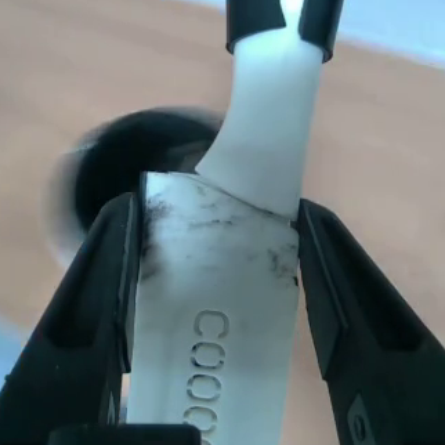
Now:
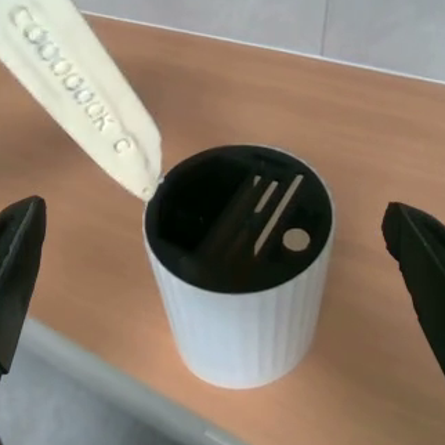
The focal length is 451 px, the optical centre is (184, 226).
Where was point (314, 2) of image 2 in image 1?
out of view
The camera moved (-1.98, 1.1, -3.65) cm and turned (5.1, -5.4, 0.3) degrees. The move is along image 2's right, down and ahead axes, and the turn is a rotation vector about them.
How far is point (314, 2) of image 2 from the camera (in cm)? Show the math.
In image 1: out of view, so can't triangulate
Estimated depth ~ 66.6 cm
